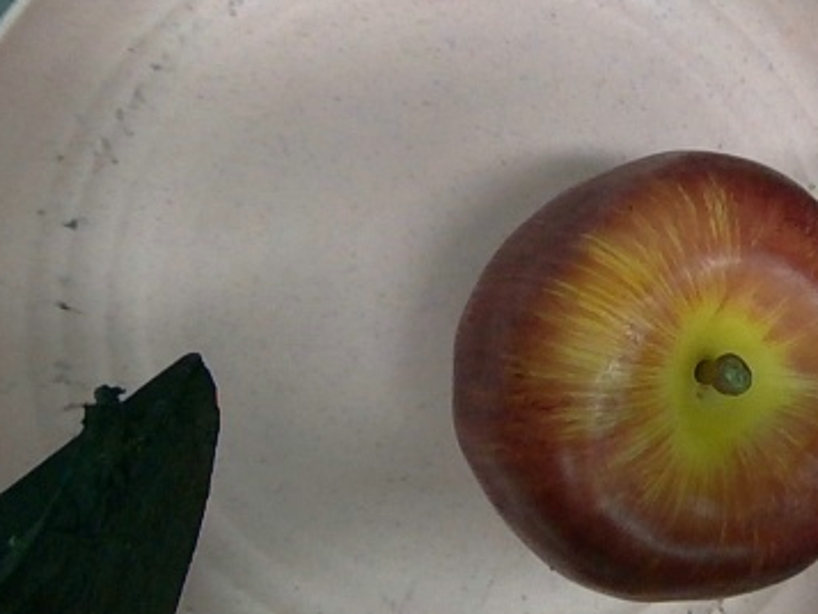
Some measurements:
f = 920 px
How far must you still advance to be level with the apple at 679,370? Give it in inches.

approximately 1.4 inches

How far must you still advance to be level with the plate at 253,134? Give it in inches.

approximately 4.7 inches

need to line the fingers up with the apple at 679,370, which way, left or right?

right

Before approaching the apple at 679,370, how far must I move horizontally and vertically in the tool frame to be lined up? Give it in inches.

0.7 inches to the right / 1.0 inches down

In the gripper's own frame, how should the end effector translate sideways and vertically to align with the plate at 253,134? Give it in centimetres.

6.9 centimetres to the left / 2.3 centimetres down

